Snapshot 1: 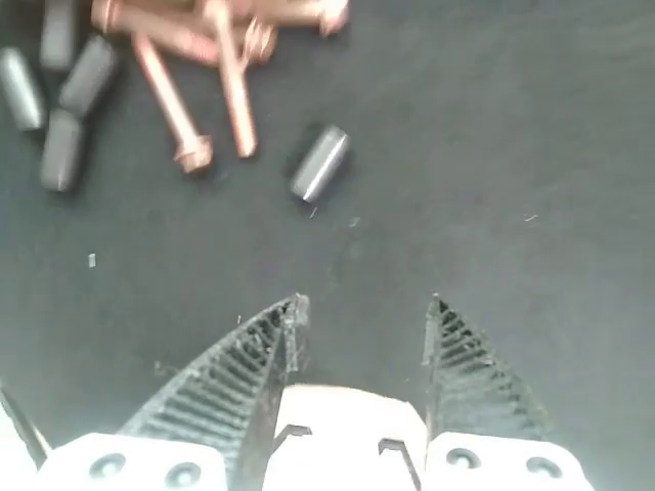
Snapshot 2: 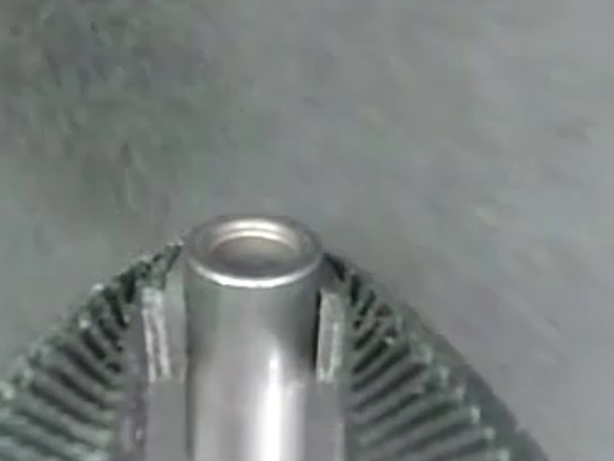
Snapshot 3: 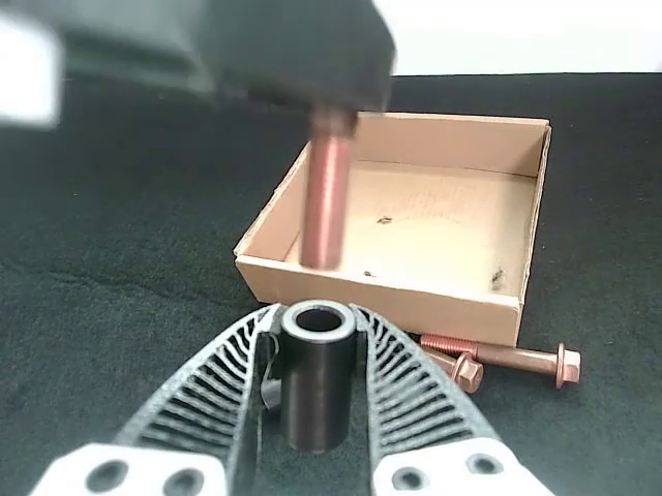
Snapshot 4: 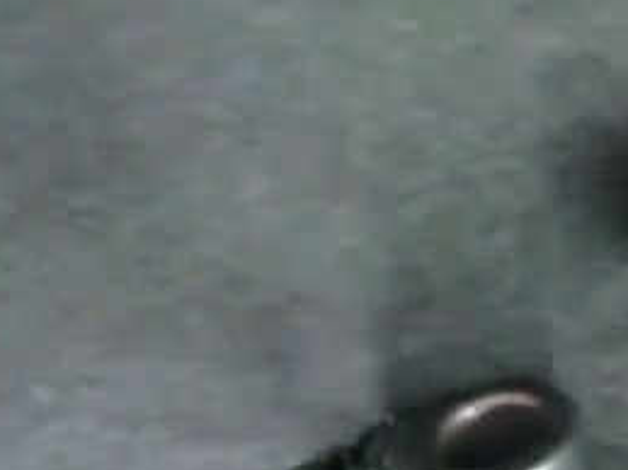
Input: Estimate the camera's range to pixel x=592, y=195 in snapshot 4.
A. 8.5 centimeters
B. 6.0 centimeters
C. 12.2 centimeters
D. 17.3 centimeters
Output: C. 12.2 centimeters
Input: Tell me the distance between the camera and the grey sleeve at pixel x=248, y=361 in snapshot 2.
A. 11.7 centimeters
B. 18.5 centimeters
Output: A. 11.7 centimeters
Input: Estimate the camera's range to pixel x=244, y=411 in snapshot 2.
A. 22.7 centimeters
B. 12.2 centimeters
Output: B. 12.2 centimeters
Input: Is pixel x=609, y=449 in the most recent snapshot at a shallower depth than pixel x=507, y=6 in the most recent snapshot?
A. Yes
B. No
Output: B. No
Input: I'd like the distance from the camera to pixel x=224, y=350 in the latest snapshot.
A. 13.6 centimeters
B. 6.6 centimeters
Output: A. 13.6 centimeters
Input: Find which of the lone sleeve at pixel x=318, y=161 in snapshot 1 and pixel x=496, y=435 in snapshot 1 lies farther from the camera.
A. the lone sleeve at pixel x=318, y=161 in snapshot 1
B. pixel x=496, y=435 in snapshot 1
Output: A. the lone sleeve at pixel x=318, y=161 in snapshot 1
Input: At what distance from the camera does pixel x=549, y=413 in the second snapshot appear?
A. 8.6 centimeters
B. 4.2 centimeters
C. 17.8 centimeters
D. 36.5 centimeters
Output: C. 17.8 centimeters
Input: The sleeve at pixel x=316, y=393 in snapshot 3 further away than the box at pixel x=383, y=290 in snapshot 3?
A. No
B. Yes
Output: A. No
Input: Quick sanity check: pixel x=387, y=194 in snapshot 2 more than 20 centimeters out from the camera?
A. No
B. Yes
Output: A. No
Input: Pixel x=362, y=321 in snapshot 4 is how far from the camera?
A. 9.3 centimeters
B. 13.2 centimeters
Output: B. 13.2 centimeters
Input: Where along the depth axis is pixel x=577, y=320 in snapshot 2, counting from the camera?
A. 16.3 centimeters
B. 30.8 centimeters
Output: A. 16.3 centimeters
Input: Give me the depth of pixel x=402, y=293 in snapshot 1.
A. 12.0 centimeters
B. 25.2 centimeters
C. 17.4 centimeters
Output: B. 25.2 centimeters
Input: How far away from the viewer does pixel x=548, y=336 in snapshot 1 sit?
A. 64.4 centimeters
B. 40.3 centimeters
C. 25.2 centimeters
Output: C. 25.2 centimeters
